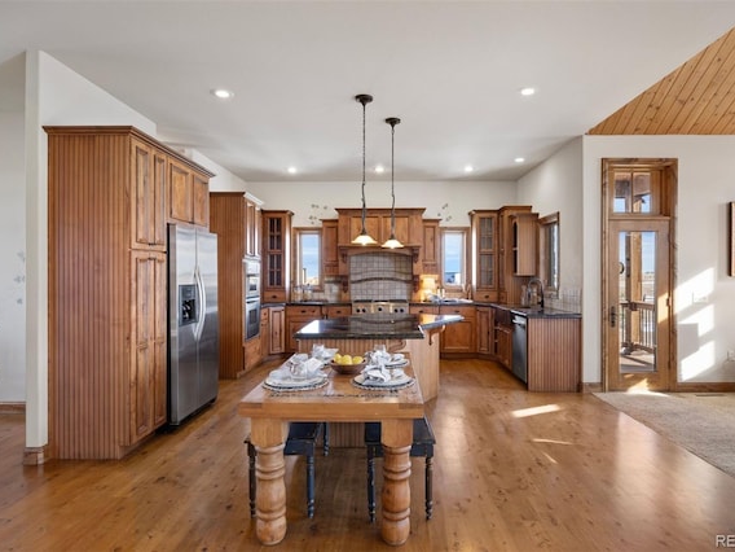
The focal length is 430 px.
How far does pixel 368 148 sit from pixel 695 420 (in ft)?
15.1

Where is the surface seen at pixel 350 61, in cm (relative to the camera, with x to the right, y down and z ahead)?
(-13, -164, 330)

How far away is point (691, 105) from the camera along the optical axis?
4.42 m

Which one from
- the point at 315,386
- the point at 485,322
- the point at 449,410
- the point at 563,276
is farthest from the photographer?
the point at 485,322

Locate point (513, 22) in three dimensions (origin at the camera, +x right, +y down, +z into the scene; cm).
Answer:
(94, -163, 274)

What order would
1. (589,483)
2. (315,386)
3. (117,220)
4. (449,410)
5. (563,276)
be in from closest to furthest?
(315,386), (589,483), (117,220), (449,410), (563,276)

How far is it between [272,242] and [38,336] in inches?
169

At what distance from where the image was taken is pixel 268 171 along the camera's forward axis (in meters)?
6.95

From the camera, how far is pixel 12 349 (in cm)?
436

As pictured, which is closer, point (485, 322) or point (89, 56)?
point (89, 56)

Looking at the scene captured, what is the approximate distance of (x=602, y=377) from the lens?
488cm

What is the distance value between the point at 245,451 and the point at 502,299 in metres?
5.06

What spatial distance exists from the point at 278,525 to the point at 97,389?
1.92 metres

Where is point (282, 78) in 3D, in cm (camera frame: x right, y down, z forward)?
(-70, -163, 360)

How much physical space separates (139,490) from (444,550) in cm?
196

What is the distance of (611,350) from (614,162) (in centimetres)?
217

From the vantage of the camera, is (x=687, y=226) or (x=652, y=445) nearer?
(x=652, y=445)

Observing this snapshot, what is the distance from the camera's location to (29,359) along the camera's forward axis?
323 centimetres

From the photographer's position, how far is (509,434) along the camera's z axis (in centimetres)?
365

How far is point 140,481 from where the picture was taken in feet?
9.62

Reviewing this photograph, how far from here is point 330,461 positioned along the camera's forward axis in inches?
125

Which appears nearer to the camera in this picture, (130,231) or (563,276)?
(130,231)

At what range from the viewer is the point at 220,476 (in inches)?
118
